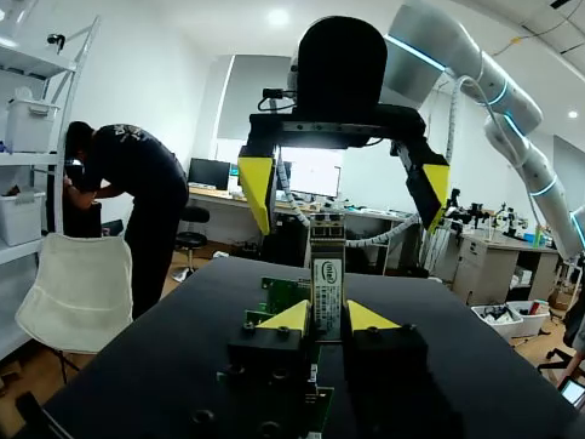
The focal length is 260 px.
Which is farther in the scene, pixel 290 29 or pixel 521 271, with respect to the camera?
pixel 290 29

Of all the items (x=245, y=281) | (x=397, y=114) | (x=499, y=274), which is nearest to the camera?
(x=397, y=114)

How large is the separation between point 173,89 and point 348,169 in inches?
89.50

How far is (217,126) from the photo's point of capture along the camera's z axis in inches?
122.90

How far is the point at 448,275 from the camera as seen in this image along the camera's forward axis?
202.3cm

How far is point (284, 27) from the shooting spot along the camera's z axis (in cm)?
213.9

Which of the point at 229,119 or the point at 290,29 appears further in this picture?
the point at 229,119

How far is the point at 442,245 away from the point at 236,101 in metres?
2.998

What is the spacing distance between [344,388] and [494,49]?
2.755m

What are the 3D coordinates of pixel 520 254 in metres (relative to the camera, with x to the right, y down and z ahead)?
(2.114, 0.367, 1.674)

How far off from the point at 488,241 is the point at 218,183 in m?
2.939

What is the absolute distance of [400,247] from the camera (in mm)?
2774

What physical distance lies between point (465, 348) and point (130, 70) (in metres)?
2.739

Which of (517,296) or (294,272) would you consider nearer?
(294,272)

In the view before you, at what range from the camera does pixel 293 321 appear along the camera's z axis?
0.094 metres

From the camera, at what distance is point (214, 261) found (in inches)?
27.34

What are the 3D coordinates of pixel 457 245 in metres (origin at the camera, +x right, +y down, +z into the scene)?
(1.470, 0.255, 1.947)

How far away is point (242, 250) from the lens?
9.888 feet

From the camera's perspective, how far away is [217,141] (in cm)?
315.9

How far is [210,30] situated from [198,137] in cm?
142.0

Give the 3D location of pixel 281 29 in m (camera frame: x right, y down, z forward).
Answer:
(-0.191, -2.026, 2.199)

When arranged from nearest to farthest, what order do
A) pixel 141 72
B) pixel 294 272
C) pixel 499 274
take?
pixel 294 272 → pixel 499 274 → pixel 141 72

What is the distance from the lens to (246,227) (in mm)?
3036
